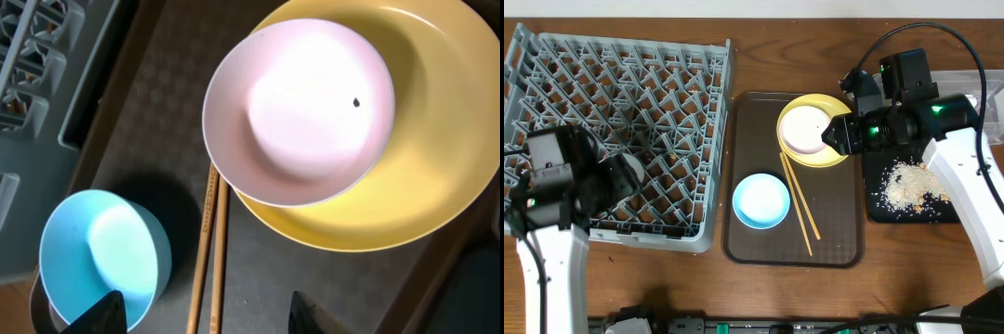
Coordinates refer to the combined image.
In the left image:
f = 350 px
In this wrist-cam shot, is the yellow plate @ (444, 162) right of the fingers?
Answer: yep
Which direction, left or right, aligns the end effector with the blue bowl @ (103, 259)?
Answer: left
Say whether the arm needs to shift left or right to align with the chopsticks @ (218, 240).
Answer: right
Tell me how much farther the gripper must advance to line up with the yellow plate @ (444, 162).
Answer: about 14.5 cm
how far till the fingertips are even with the blue bowl @ (103, 259)
Answer: about 20.5 cm
In the approach direction, what's the distance between the fingertips and the chopsticks @ (218, 240)?
Answer: about 17.3 cm
